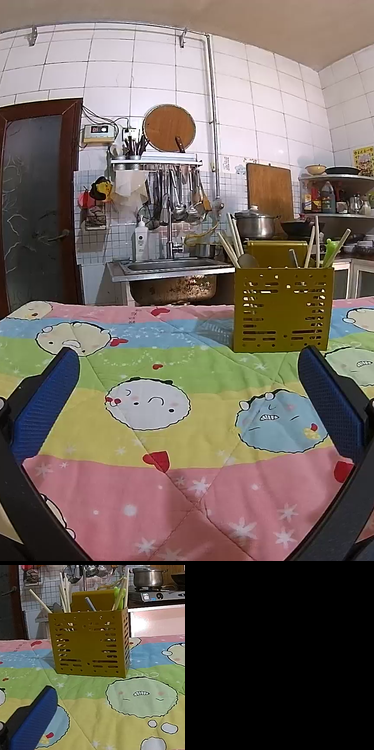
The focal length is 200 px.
What depth would a depth sensor at the camera report for the green-handled utensil @ x=119, y=597? Reply in plain English. The camera sees the green-handled utensil @ x=119, y=597 at a depth of 319 mm.
between the surface at x=31, y=643 and the steel pot @ x=147, y=575 which is further from camera
Reply in plain English. Out of the surface at x=31, y=643 and the steel pot @ x=147, y=575, the one further from the camera is the steel pot @ x=147, y=575.
Compute the depth of the surface at x=68, y=614 in camera coordinates. Reply in plain English. The camera sees the surface at x=68, y=614 at a depth of 369 mm.
The surface at x=172, y=624 or the surface at x=158, y=695: which one is nearer the camera? Reply in plain English. Comparing how far the surface at x=172, y=624 and the surface at x=158, y=695 are from the camera, the nearer is the surface at x=158, y=695.
From the camera, how far is the surface at x=165, y=688? Reply in plain English. From where the picture was taken, the surface at x=165, y=688 is about 309 mm away.
Find the distance between the surface at x=11, y=634 and the camera. Reply in plain English. The camera's distance to the surface at x=11, y=634 comes out to 1741 mm.
